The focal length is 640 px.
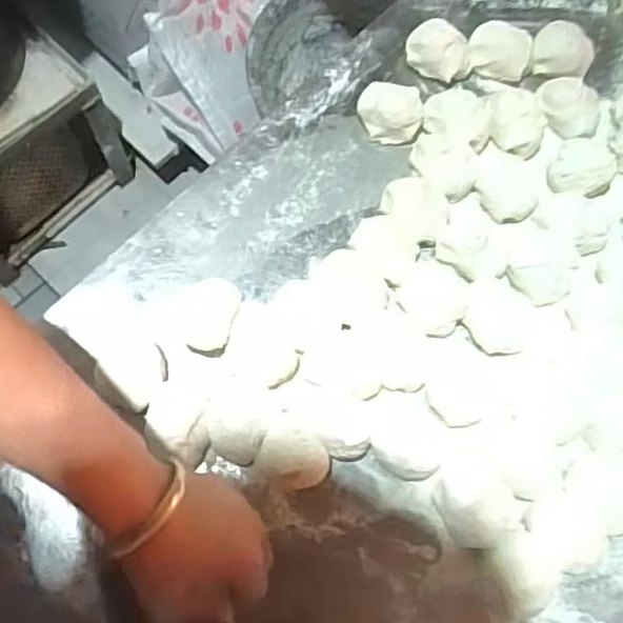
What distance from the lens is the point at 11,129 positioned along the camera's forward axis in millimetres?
1021

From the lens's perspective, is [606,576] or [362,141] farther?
[362,141]

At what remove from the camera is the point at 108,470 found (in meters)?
0.32

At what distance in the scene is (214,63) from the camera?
103.4 cm

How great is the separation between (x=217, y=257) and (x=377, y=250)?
0.12m

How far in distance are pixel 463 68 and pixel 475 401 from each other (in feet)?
0.93

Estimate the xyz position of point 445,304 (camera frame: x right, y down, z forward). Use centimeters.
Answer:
(10.1, -0.5, 48.4)

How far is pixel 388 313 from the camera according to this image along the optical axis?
1.580 feet

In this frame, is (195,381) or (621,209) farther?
(621,209)

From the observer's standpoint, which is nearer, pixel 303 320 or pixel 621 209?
pixel 303 320

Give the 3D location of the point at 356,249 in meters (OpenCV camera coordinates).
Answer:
(0.034, -0.047, 0.487)

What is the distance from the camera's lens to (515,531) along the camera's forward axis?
1.425ft

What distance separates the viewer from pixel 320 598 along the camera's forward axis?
16.96 inches

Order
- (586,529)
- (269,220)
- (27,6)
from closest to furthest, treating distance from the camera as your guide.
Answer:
(586,529) → (269,220) → (27,6)

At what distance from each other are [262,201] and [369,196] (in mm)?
87

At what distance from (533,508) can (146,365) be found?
28.9 cm

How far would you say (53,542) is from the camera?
0.43 metres

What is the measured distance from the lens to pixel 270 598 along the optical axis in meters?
0.43

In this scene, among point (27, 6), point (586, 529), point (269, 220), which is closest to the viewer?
point (586, 529)

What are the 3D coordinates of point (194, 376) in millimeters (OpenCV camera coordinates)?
(-83, 46, 455)

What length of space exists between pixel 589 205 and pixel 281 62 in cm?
76.1

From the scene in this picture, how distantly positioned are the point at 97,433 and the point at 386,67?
405 millimetres

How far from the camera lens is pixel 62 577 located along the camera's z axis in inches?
16.82
